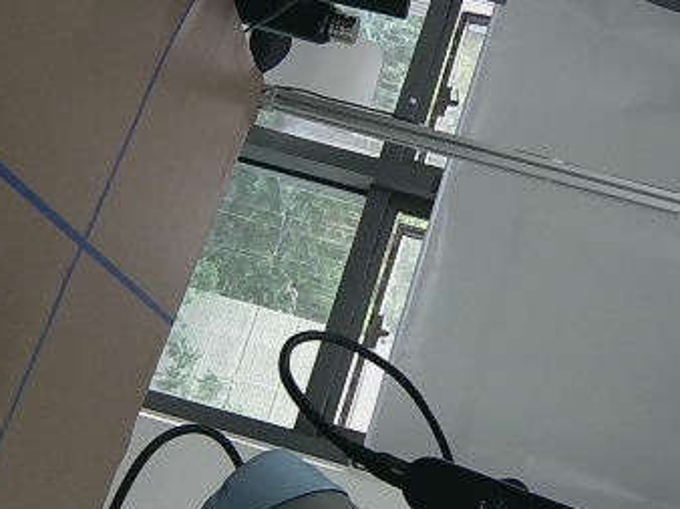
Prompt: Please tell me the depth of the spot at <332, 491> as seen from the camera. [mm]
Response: 518 mm

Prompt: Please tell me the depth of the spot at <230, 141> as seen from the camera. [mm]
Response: 1434 mm

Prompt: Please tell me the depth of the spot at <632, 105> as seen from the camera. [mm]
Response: 2889 mm

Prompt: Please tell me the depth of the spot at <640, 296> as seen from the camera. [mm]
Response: 2652 mm

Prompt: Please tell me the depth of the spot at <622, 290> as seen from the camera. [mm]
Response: 2662 mm

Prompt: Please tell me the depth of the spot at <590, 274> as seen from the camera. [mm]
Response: 2681 mm

